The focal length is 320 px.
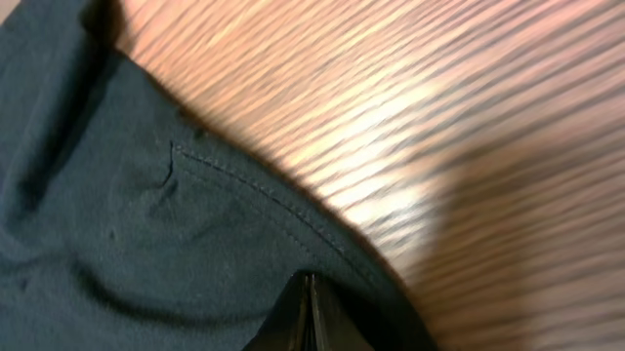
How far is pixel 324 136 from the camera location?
0.315 ft

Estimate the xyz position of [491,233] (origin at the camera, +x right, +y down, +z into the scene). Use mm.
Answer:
(46, 15, 79)

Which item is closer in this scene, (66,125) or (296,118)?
(296,118)

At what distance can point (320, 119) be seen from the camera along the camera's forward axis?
97mm

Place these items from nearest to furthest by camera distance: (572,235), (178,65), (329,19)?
(572,235)
(329,19)
(178,65)

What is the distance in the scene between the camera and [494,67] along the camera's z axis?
7.9cm

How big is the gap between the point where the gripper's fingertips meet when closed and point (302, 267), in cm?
0.7

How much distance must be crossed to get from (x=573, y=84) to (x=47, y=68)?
193mm

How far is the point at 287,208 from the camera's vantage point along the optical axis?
9.7cm

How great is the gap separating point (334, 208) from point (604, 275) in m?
0.065

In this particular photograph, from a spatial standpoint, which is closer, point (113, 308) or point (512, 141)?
point (512, 141)

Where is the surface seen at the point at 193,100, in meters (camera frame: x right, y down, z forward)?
(-0.042, -0.027, 0.115)

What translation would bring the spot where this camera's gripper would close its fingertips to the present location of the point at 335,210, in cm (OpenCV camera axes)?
(0.8, -2.4, 0.0)

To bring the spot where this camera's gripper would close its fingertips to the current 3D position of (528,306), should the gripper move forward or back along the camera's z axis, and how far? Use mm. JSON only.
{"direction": "back", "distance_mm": 19}

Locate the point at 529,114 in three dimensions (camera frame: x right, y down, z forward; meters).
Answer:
(0.053, -0.014, 0.076)

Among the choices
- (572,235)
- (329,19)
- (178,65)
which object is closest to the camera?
(572,235)

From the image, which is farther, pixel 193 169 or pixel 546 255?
pixel 193 169

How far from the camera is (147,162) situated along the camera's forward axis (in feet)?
0.385

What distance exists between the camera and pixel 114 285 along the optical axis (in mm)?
124

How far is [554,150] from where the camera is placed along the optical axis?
7.4 centimetres

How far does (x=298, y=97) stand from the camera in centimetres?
10.0

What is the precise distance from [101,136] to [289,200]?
0.091m

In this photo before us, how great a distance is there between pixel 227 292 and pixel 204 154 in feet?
0.153

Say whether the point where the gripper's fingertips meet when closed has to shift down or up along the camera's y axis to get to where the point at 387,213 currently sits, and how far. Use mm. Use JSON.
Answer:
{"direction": "up", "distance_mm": 24}

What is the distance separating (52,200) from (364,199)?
0.461 feet

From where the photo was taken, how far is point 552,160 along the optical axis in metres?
0.074
